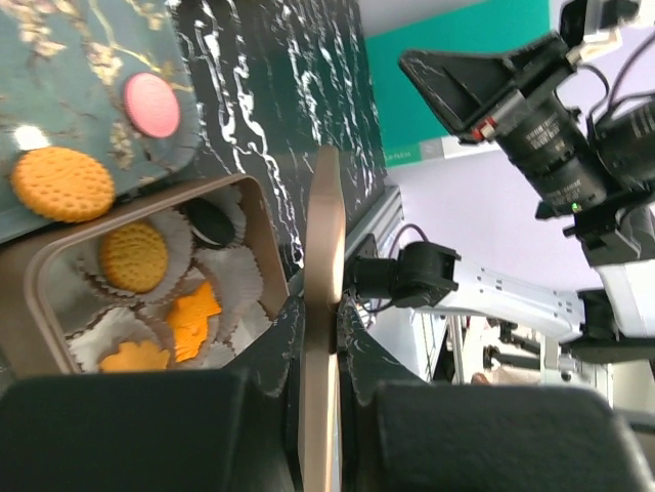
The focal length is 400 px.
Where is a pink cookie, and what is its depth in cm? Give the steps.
Pixel: (151, 105)
Opposite edges: (151, 74), (151, 136)
Apparent size = 136 - 74 = 62 px
Actual size: about 4.5 cm
Distance = focal length * actual size / apparent size = 400 * 4.5 / 62 = 29.0 cm
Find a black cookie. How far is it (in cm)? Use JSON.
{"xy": [213, 223], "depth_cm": 31.9}
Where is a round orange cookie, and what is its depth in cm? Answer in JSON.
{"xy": [133, 256], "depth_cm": 26.3}
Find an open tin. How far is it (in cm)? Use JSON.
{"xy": [43, 275], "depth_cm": 17.9}
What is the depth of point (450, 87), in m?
0.33
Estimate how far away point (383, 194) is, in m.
0.77
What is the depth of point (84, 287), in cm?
22.9
